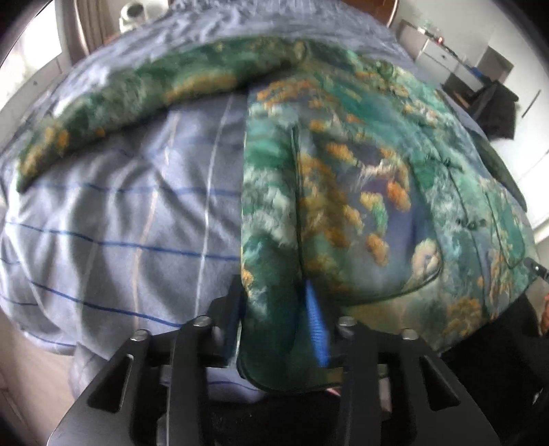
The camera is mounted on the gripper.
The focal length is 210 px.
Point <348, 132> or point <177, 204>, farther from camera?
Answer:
point <348, 132>
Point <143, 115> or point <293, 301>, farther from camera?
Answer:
point <143, 115>
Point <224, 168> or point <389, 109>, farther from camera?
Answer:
point <389, 109>
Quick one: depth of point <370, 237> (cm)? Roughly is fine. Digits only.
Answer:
14
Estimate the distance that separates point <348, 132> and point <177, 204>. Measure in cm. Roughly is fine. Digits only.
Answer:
17
